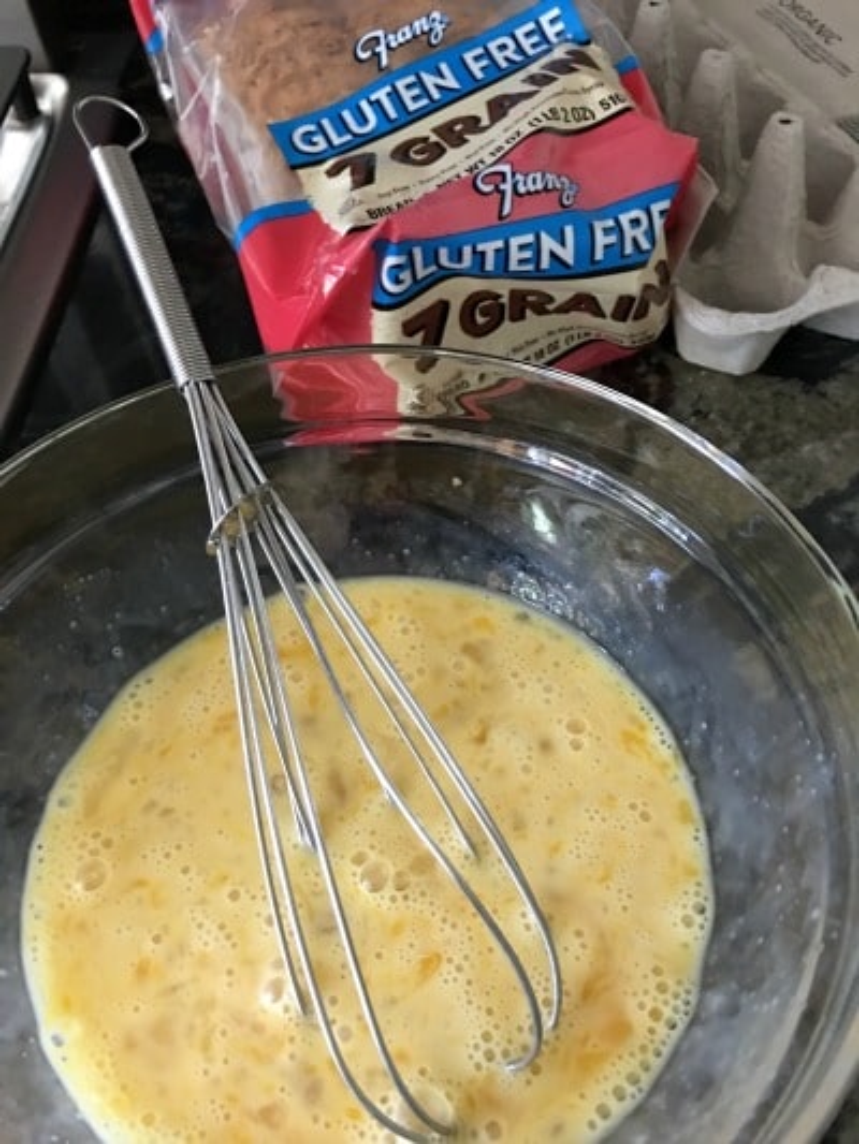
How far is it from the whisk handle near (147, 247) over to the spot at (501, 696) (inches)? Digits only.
7.1
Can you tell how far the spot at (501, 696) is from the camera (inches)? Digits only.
28.0
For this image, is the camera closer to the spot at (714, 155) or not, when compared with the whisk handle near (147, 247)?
no
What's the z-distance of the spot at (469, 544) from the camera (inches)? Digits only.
29.4
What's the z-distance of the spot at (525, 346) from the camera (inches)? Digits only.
29.3
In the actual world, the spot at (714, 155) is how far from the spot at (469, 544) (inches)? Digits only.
6.5
